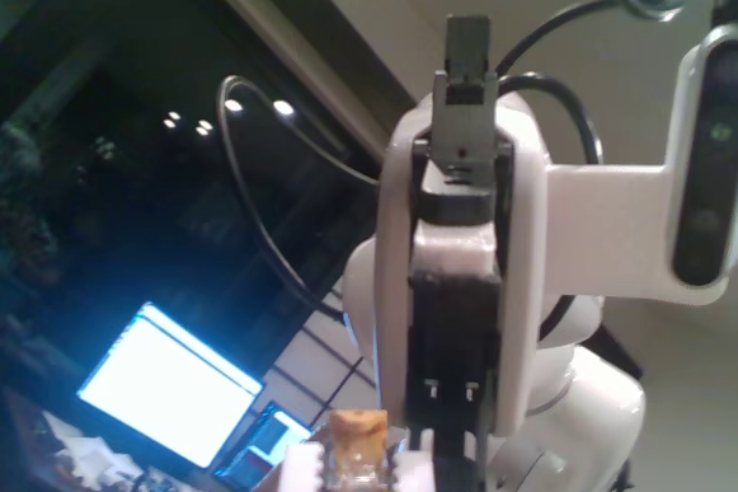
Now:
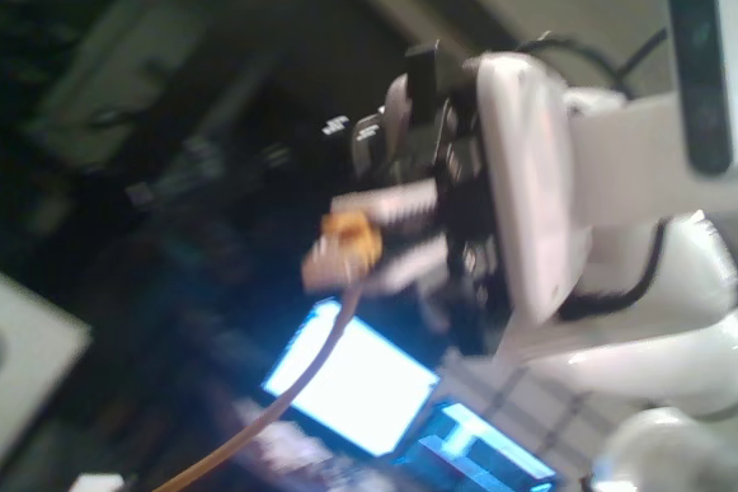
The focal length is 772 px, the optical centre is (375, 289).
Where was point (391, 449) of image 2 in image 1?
[210, 462]
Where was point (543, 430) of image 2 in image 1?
hidden
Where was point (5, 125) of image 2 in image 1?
out of view
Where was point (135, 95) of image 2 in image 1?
out of view
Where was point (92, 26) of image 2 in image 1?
out of view
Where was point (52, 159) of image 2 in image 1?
out of view
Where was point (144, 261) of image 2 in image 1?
out of view
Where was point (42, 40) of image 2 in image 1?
out of view
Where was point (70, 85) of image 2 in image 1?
out of view
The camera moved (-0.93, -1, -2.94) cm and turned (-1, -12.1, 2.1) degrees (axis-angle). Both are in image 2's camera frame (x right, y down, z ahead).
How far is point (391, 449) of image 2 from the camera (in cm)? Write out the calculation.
Match in image 1: (210, 462)
Lens distortion: small
Without the rotation = (210, 462) rotated by (1, 12.1, -2.1) degrees = (382, 447)
Parallax in x = 382 − 391 = -9 px, too small to triangulate
Depth by eye ≈ 212.4 cm
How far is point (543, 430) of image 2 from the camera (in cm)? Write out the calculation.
Match in image 1: hidden, so can't triangulate
Depth by eye ≈ 270.4 cm
